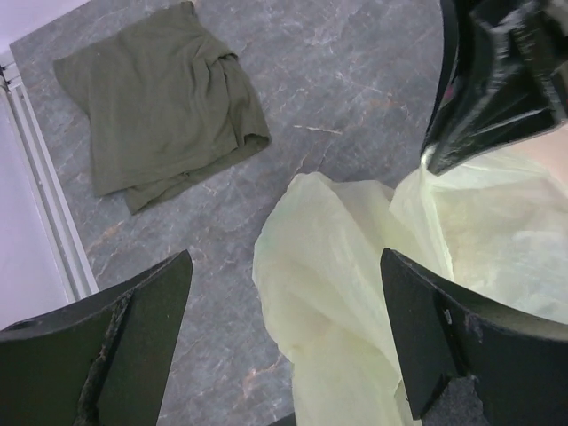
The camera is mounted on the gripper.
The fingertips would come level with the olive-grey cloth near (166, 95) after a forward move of 36 cm.
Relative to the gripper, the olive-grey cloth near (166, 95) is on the left.
